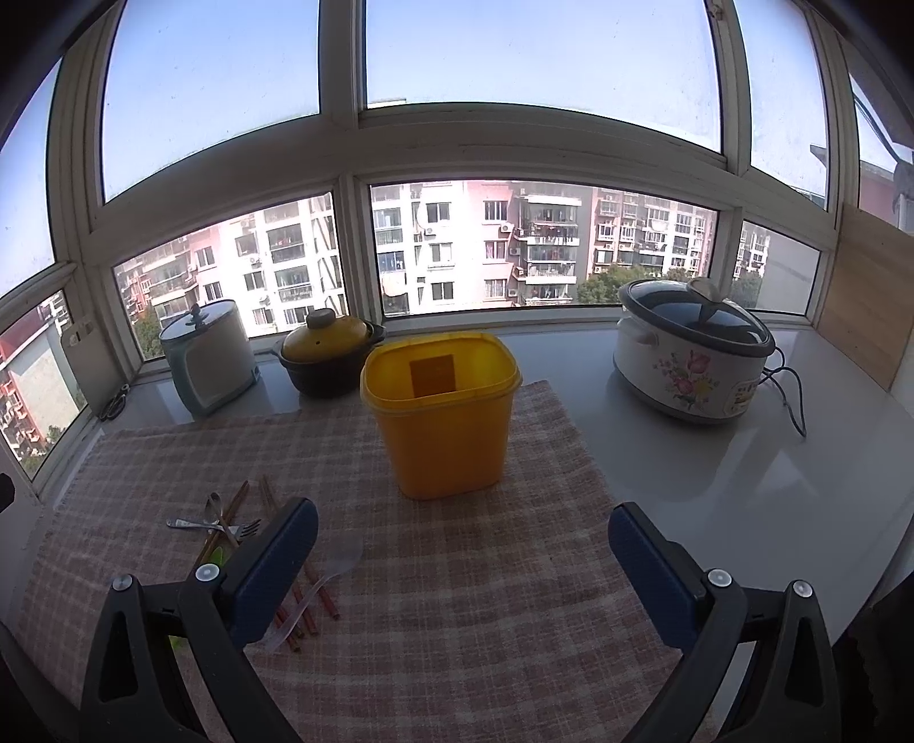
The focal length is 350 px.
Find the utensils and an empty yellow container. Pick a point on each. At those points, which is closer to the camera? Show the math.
Utensils: pixel (229, 526), depth ≈ 32.8 cm
Empty yellow container: pixel (443, 414), depth ≈ 29.3 cm
Depths: 29.3 < 32.8
Closer: empty yellow container
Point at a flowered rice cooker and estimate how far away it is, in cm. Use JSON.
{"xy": [692, 354], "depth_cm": 37.9}
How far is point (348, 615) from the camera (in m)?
0.259
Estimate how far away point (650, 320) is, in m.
0.411
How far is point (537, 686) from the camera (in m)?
0.202
